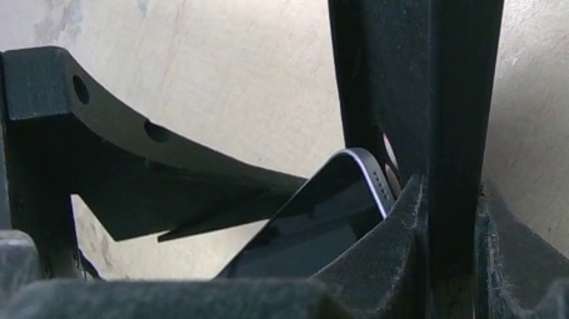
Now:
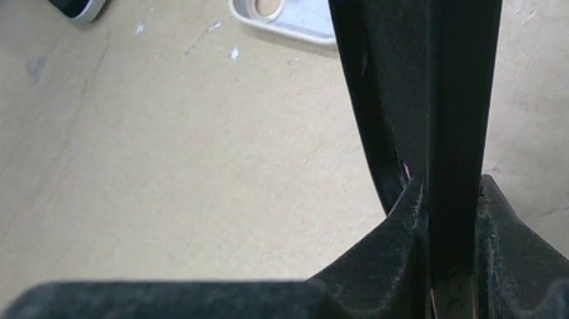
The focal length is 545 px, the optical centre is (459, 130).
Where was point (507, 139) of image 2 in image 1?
out of view
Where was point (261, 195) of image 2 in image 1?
[322, 100]
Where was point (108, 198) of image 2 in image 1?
[197, 118]
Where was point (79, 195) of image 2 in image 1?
[176, 118]
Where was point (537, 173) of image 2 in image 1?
out of view
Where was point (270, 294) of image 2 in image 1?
on the gripper
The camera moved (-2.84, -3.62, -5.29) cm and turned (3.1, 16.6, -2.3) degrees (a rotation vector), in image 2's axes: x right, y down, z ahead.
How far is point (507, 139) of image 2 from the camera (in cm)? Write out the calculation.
Same point in image 1: out of view, so can't triangulate
Depth by eye ≈ 22.7 cm
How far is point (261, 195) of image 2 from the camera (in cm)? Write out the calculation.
Same point in image 1: (322, 100)
Lens distortion: small
Without the rotation = (322, 100) rotated by (-3.1, -16.6, 2.3) degrees = (137, 118)
Parallax in x = 137 − 261 = -124 px
Pixels from centre = 137 − 459 = -322 px
Depth = (focal length × move right − pixels from centre × move ahead) ÷ parallax = (545 × (-2.84) − (-322) × (-5.29)) ÷ (-124) = (-1547.8 − 1703.38) ÷ (-124) = -3251.18 ÷ (-124) = 26.2 cm
